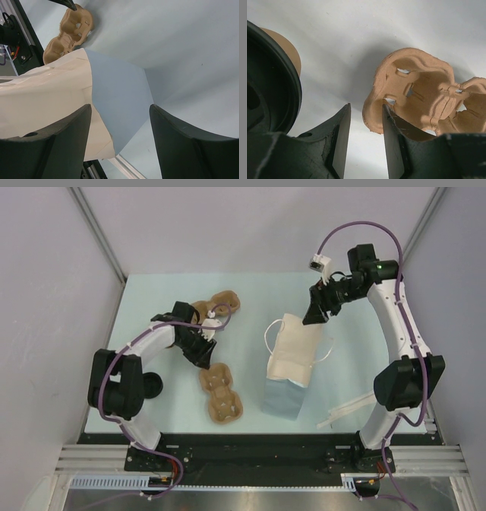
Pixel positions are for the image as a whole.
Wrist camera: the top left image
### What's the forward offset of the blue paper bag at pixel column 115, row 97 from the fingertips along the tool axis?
2.6 centimeters

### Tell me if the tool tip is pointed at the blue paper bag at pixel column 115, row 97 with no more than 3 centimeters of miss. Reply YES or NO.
YES

